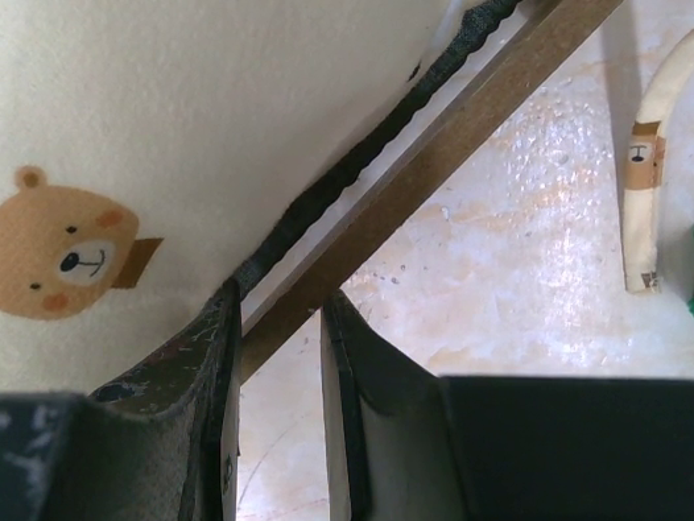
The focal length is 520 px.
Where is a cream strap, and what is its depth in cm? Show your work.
Location: (644, 162)
Opposite edges: (625, 283), (692, 31)
Apparent span = sqrt((692 - 625)^2 + (283 - 31)^2) = 261 px
Actual span: about 10.1 cm
Distance = focal length * actual span / apparent span = 520 * 10.1 / 261 = 20.1 cm
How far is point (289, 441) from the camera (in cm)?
27.4
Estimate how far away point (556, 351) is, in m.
0.230
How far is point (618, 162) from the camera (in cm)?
20.7
